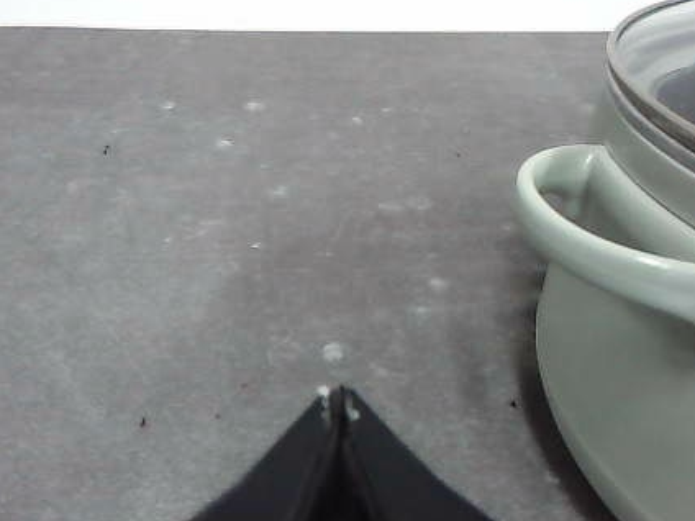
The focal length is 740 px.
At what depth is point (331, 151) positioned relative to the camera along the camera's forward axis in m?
0.503

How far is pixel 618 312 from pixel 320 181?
280 mm

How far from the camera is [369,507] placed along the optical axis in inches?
3.55

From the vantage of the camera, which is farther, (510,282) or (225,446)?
(510,282)

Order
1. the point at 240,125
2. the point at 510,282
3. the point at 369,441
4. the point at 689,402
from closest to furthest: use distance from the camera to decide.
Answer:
the point at 369,441, the point at 689,402, the point at 510,282, the point at 240,125

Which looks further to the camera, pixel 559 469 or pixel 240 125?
pixel 240 125

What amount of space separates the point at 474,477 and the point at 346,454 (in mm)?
180

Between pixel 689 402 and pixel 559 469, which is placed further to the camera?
pixel 559 469

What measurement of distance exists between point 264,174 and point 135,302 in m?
0.147

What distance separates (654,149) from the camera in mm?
196

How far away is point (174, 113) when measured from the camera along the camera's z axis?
1.811 ft

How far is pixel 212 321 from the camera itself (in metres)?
0.344

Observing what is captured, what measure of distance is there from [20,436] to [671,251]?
23.7 cm

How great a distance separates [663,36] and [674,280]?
0.474 ft

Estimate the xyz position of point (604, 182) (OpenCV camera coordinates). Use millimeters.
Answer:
(73, -22, 214)

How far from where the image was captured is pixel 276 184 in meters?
0.462

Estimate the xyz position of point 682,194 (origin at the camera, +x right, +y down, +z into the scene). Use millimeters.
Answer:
(83, -16, 187)

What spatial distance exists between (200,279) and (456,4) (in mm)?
476

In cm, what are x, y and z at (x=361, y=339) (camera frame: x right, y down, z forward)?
(0.6, 3.6, 33.6)

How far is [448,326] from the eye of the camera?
34.6 cm

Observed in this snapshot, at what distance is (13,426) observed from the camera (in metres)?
0.287

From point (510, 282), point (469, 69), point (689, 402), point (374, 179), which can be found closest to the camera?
point (689, 402)

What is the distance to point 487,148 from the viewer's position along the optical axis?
1.678ft
